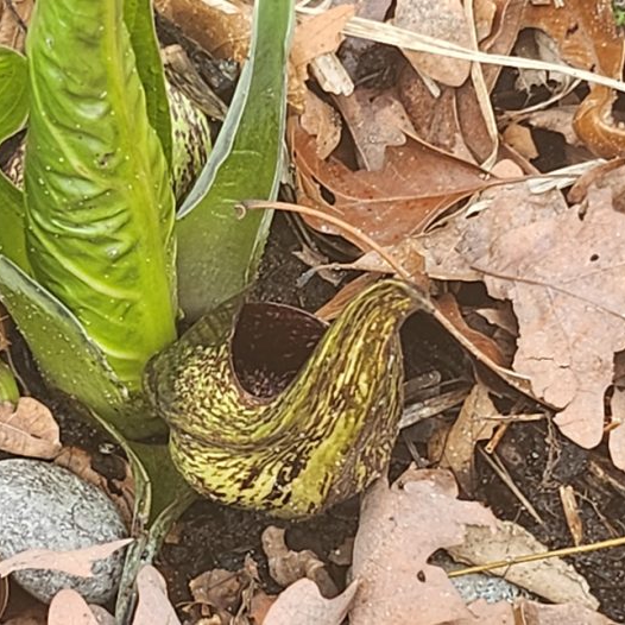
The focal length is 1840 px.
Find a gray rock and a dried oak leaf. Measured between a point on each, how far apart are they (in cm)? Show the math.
Gray rock: at (46, 523), depth ≈ 63.9 cm
Dried oak leaf: at (383, 190), depth ≈ 70.9 cm
Gap in the image plane ≈ 16.8 cm
Depth gap = 70.9 − 63.9 = 7.0 cm
Total distance = √(gap in the image plane² + depth gap²) = √(16.8² + 7.0²) = 18.2 cm
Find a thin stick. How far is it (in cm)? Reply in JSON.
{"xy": [468, 55], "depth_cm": 71.2}
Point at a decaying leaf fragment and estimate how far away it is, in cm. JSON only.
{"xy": [1, 425], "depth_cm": 67.5}
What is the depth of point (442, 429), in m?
0.688
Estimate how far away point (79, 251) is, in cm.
60.0
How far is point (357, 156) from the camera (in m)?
0.733
